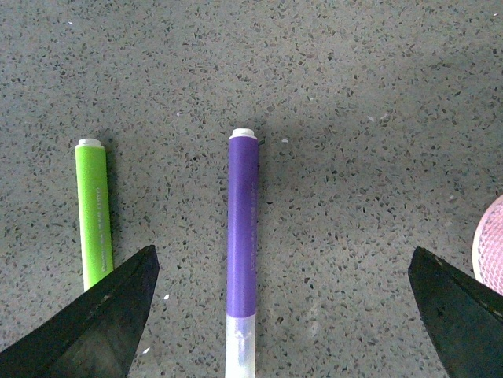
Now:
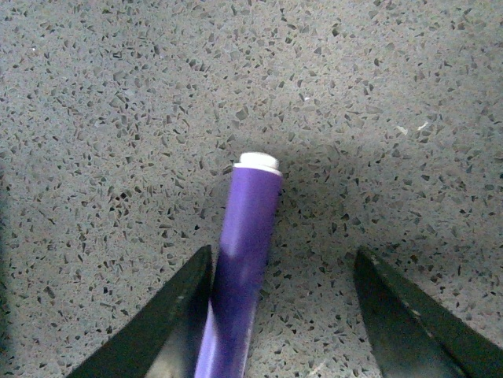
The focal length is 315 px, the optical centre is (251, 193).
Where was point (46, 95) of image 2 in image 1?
[146, 96]
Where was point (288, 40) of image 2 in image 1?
[300, 63]
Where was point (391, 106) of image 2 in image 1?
[364, 104]
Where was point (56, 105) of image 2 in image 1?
[152, 102]
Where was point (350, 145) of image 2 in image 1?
[338, 128]
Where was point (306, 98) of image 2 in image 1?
[311, 99]
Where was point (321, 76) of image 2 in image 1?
[320, 85]
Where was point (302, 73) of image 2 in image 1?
[308, 83]
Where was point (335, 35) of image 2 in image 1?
[329, 59]
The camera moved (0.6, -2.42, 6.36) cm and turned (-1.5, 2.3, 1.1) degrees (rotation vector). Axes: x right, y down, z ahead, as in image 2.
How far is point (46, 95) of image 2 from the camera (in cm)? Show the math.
Same point in image 1: (146, 96)
Lens distortion: small
Corrected for the turn = (146, 96) rotated by (1.5, -2.3, -1.1) degrees = (129, 88)
Shift in x = 129 - 46 = 83 px
Pixels from centre = 129 - 251 = -122 px
Depth = (focal length * move right - pixels from centre * move ahead) / shift = (315 * 0.6 - (-122) * 6.36) / 83 = (189 - (-775.92)) / 83 = 964.92 / 83 = 11.6 cm
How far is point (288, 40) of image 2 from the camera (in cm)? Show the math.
Same point in image 1: (300, 63)
Lens distortion: small
Corrected for the turn = (300, 63) rotated by (1.5, -2.3, -1.1) degrees = (285, 53)
Shift in y = 53 - 40 = 13 px
Pixels from centre = 53 - 193 = -140 px
Depth = (focal length * move down - pixels from centre * move ahead) / shift = (315 * (-2.42) - (-140) * 6.36) / 13 = (-762.3 - (-890.4)) / 13 = 128.1 / 13 = 9.9 cm
